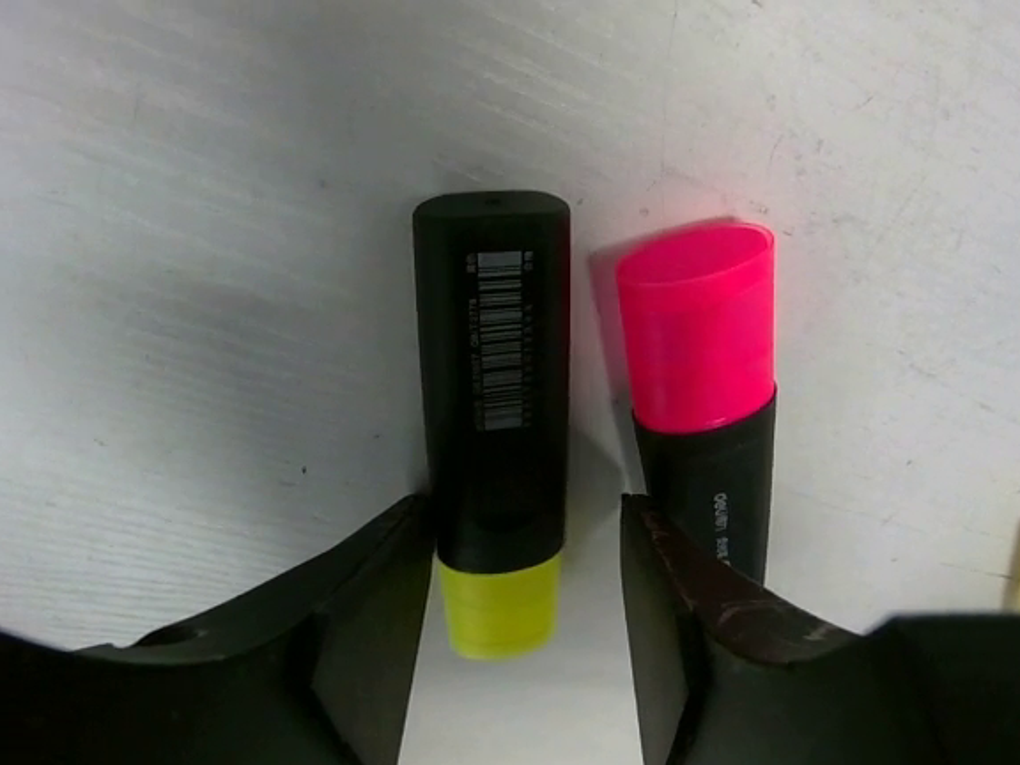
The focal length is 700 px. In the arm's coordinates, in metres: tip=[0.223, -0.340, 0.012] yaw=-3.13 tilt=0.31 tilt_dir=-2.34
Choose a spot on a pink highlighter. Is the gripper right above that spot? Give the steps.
Pink highlighter: pixel (693, 284)
Going straight down, the gripper lands at: (523, 509)
Offset right in the picture ≈ 0.026 m
Offset up in the picture ≈ 0.058 m
Picture right, in the arm's axes = (cos(yaw), sin(yaw)) = (cos(-3.13), sin(-3.13)) = (-1.000, -0.012)
Picture up, in the arm's axes = (-sin(yaw), cos(yaw)) = (0.012, -1.000)
Move = offset right × picture right + offset up × picture up = 0.026 × (-1.000, -0.012) + 0.058 × (0.012, -1.000) = (-0.025, -0.058) m
Goal = tip + move = (0.223, -0.340) + (-0.025, -0.058) = (0.198, -0.398) m
Distance to move = √((-0.025)² + (-0.058)²) = 0.063 m
Lined up (within 0.02 m)? 0.063 ≥ 0.02, so no
